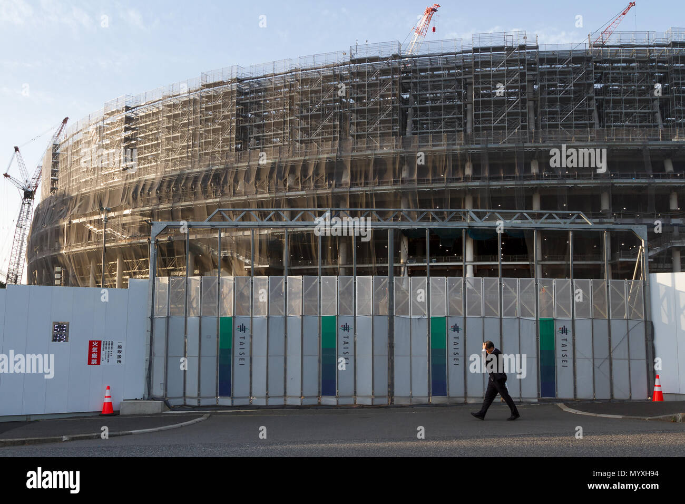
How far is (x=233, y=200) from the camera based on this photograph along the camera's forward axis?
5172 centimetres

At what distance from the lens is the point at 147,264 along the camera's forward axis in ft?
187

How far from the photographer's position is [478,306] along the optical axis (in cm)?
2147

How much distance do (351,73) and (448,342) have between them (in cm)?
3738

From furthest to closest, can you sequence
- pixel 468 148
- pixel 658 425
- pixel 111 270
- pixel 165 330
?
1. pixel 111 270
2. pixel 468 148
3. pixel 165 330
4. pixel 658 425

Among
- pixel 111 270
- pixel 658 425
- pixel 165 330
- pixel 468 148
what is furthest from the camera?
pixel 111 270

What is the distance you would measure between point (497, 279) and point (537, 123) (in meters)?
35.6

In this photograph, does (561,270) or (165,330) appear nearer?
(165,330)

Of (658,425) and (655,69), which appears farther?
(655,69)

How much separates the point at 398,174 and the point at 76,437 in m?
37.7

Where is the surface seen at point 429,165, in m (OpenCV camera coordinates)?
(6.62, -6.58, 48.66)

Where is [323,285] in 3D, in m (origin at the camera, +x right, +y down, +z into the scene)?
(-0.64, 1.11, 21.36)

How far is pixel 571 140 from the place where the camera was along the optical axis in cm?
4794

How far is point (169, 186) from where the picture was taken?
5475 centimetres

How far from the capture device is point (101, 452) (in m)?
11.3

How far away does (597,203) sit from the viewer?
48.6 m

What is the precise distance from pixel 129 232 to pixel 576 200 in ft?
122

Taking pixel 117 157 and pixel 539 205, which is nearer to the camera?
pixel 539 205

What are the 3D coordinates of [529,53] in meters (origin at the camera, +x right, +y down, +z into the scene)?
(15.35, -16.26, 52.56)

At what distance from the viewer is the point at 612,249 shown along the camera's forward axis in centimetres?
4841

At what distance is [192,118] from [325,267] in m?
20.3

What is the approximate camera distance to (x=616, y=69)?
177 ft
